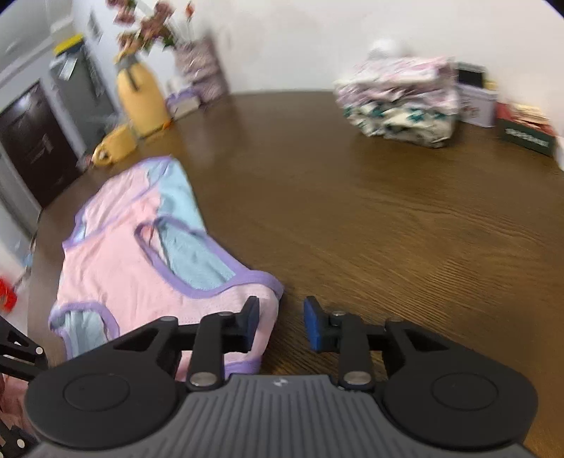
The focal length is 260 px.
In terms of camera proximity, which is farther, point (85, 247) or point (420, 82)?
point (85, 247)

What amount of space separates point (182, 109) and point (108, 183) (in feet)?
1.26

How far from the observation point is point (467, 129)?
31.4cm

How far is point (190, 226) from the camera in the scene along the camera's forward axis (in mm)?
292

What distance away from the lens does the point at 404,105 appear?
265 mm

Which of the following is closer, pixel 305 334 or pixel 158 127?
pixel 305 334

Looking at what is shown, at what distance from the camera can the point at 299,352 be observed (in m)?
0.17

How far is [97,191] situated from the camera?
52.4 centimetres

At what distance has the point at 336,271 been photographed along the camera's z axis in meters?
0.20

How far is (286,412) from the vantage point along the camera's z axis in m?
0.05

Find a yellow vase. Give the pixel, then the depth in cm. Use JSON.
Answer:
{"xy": [141, 92], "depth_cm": 64.1}

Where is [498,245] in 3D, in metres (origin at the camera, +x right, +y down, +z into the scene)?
(0.187, 0.004, 0.174)

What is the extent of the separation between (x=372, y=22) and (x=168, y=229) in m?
0.53

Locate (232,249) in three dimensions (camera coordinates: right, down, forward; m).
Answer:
(-0.050, 0.009, 0.253)

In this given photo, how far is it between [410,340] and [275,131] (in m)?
0.43

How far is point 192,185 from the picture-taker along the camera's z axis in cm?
37.5

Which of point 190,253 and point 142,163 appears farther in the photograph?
point 142,163

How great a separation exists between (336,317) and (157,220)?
0.973 ft
